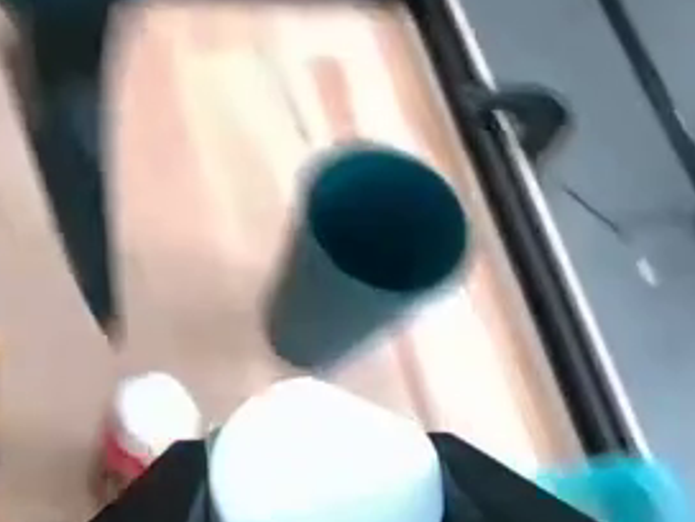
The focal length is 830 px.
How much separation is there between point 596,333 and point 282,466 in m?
0.451

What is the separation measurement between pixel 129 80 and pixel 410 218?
206 millimetres

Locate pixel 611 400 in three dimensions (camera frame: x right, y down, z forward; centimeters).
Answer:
(14.9, 8.0, 48.8)

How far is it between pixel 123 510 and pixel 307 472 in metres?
0.021

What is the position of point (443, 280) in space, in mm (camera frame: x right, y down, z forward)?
(41, 9, 377)

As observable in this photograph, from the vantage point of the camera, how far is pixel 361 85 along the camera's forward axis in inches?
22.38

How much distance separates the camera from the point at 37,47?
0.521 feet

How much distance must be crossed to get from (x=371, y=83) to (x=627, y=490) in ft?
0.999

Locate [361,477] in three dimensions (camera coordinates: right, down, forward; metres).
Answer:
(0.001, 0.024, 0.090)

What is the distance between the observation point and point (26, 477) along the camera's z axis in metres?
0.358

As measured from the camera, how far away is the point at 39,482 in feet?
1.178

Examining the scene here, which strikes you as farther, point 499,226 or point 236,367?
point 499,226

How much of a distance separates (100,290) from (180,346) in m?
0.243

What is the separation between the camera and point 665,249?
1.910 metres

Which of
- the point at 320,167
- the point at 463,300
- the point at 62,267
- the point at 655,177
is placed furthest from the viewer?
the point at 655,177

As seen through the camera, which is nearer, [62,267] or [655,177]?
[62,267]

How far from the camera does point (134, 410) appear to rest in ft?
0.958

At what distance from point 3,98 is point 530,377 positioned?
343 mm

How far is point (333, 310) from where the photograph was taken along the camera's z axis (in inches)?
14.81

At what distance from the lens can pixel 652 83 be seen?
221.6 cm

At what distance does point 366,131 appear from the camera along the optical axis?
548mm

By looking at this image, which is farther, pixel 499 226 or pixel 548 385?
pixel 499 226

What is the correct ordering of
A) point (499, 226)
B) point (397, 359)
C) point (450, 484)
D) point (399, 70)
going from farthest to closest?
point (399, 70) → point (499, 226) → point (397, 359) → point (450, 484)
